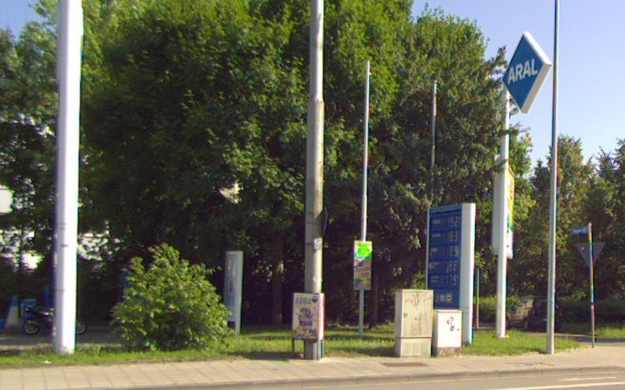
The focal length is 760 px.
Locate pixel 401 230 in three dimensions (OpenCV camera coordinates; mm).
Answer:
(2643, 985, 22421)

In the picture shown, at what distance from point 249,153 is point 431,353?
7329mm

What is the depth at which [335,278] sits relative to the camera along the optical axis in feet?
136

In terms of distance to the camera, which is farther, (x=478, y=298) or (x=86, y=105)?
(x=478, y=298)

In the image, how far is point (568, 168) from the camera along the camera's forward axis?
4510cm

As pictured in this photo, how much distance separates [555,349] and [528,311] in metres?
20.0

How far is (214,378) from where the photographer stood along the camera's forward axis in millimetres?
12249

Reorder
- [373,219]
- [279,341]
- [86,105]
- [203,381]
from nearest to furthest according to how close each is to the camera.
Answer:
[203,381] < [279,341] < [86,105] < [373,219]

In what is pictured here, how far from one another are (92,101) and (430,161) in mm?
9279

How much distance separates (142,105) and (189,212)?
3.34m

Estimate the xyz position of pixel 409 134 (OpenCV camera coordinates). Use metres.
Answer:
(2.86, -1.70, 22.33)

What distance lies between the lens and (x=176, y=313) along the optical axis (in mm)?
15710

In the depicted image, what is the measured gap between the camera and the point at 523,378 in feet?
42.2

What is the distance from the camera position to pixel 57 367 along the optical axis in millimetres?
13136

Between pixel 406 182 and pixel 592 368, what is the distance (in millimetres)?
8093

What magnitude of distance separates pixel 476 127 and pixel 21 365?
44.1 ft

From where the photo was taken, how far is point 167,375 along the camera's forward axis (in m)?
12.3

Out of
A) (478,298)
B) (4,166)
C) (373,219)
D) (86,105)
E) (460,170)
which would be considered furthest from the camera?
(478,298)

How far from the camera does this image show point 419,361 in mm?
14363

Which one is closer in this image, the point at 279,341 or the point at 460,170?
the point at 279,341

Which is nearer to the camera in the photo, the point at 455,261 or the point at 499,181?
the point at 455,261

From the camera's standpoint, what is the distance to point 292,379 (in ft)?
41.4

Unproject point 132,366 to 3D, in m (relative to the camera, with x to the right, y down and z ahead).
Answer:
(-3.01, 2.82, 13.29)
